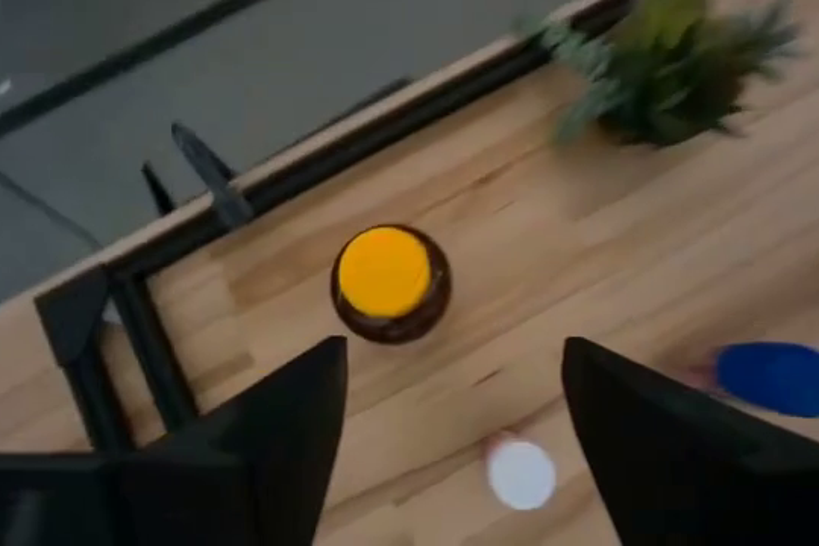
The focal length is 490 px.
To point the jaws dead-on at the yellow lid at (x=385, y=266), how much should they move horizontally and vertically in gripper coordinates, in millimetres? To line the gripper up with the yellow lid at (x=385, y=266) in its own frame, it should move 27 mm left and 24 mm down.
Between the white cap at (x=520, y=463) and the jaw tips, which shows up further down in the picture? The white cap at (x=520, y=463) is further down in the picture.
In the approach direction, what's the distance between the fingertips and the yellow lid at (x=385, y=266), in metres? The remaining forward travel before the fingers are even with the yellow lid at (x=385, y=266) is 0.14 m.
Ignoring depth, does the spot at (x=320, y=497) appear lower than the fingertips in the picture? Yes.
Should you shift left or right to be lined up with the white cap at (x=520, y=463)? Compared with the jaws, the white cap at (x=520, y=463) is off to the right.
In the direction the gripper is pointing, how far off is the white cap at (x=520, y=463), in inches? For the fingertips to be even with the white cap at (x=520, y=463), the arm must advance 5 in.
